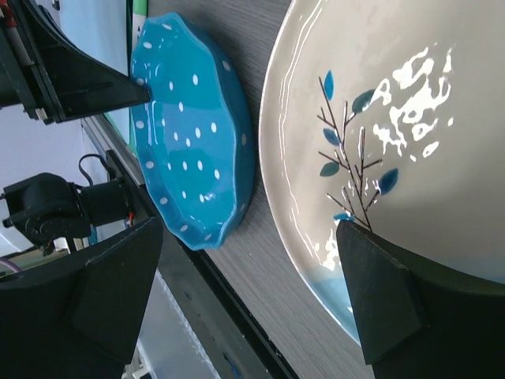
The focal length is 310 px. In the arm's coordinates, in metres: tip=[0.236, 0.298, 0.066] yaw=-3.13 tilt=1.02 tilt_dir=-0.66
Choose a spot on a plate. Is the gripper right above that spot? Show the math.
Plate: pixel (383, 130)
Going straight down, the gripper lands at: (309, 206)
Error right in the picture ≈ 0.039 m
Error up in the picture ≈ 0.047 m
Picture right, in the arm's axes = (cos(yaw), sin(yaw)) = (cos(-3.13), sin(-3.13)) = (-1.000, -0.012)
Picture up, in the arm's axes = (-sin(yaw), cos(yaw)) = (0.012, -1.000)
Move = error right * picture right + error up * picture up = 0.039 * (-1.000, -0.012) + 0.047 * (0.012, -1.000) = (-0.038, -0.047) m
Goal = tip + move = (0.236, 0.298) + (-0.038, -0.047) = (0.198, 0.251) m
Distance to move = sqrt((-0.038)^2 + (-0.047)^2) = 0.060 m
Lined up (within 0.02 m)? 0.060 >= 0.02, so no
